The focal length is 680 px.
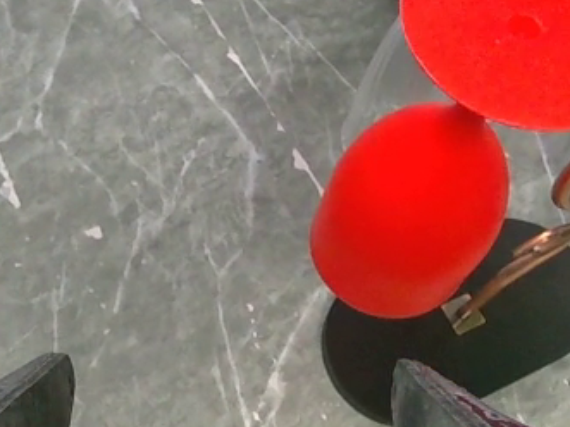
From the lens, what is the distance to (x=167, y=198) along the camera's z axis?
1.778 ft

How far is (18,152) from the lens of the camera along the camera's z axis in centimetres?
54.6

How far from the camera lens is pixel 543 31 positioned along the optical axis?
203 mm

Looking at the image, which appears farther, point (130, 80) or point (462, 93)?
point (130, 80)

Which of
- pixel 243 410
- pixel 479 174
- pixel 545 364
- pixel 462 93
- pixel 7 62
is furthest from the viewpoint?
pixel 7 62

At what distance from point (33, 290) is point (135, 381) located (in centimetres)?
10.6

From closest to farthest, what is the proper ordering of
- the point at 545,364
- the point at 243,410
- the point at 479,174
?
1. the point at 479,174
2. the point at 243,410
3. the point at 545,364

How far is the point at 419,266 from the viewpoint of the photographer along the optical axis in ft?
0.94

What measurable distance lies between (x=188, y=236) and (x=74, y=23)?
0.24 meters

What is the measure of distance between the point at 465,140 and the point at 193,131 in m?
0.35

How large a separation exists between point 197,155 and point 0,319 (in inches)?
8.01

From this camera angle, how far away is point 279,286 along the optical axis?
51.8 centimetres

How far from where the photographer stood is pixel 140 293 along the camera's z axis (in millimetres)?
502

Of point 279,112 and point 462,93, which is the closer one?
point 462,93

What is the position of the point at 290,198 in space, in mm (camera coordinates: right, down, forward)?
(4, -11, 555)

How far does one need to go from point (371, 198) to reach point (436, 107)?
0.04m

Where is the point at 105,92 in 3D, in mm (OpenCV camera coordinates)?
(-154, -103, 583)

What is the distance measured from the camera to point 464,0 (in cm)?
20.4

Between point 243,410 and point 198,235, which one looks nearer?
point 243,410

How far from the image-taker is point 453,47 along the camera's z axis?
19.8 cm

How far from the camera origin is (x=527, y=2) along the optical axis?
0.21 m

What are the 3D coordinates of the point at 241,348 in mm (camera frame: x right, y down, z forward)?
(-32, 100, 491)

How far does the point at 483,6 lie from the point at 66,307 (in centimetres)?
38.2
